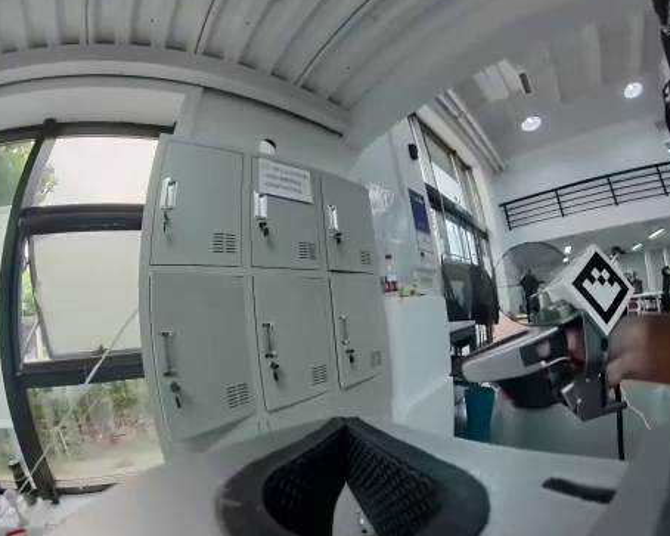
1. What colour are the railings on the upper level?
Black.
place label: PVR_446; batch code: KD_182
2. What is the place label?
The place label is PVR_446.
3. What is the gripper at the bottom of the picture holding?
It doesn't appear to be holding anything.
4. Which is the closer of the two, the point at 437,157 or the lockers @ 257,288?
the lockers @ 257,288
5. Give the depth of the point at 248,393 relative to the camera. (Unit: inches) Spell it out.
twenty-two inches
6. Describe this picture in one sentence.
A wide-angle view of an indoor room shows grey metal lockers beside a large window, a gripper at the bottom edge, and a hand at the right near a device with a black-and-white square marker.
